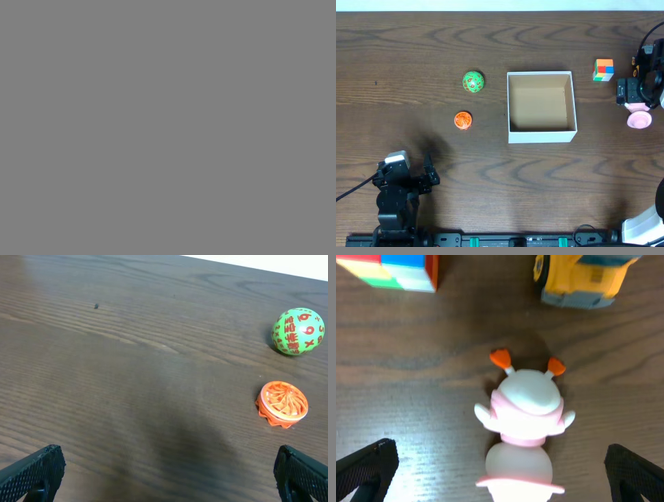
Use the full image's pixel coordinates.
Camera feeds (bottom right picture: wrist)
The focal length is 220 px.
the depth at the colored cube @ column 393, row 269?
[A] 13.2 cm
[B] 43.3 cm
[C] 23.9 cm
[D] 78.5 cm
-> [A] 13.2 cm
please estimate depth for the pink toy @ column 525, row 409
[A] 28.7 cm
[B] 4.2 cm
[C] 7.9 cm
[D] 15.1 cm
-> [D] 15.1 cm
Hey, which is nearer the camera, the spot at column 553, row 337 or the yellow toy @ column 583, row 279?
[A] the yellow toy @ column 583, row 279
[B] the spot at column 553, row 337
-> [A] the yellow toy @ column 583, row 279
How much distance lies between the colored cube @ column 393, row 269 and the pink toy @ column 525, row 409, point to point?
[A] 26.0 cm
[B] 12.0 cm
[C] 2.6 cm
[D] 5.6 cm
-> [B] 12.0 cm
